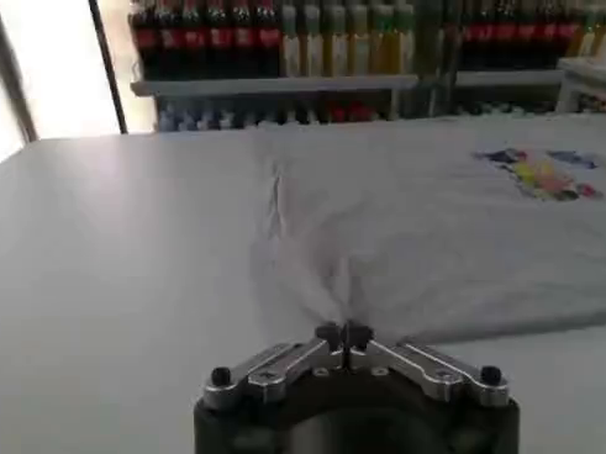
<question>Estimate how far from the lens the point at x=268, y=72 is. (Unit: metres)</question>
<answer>1.275 m</answer>
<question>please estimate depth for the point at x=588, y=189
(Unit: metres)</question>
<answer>0.402 m</answer>
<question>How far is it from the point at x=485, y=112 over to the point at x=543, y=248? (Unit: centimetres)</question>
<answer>126.7 cm</answer>
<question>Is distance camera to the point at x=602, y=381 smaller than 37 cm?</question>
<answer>yes</answer>
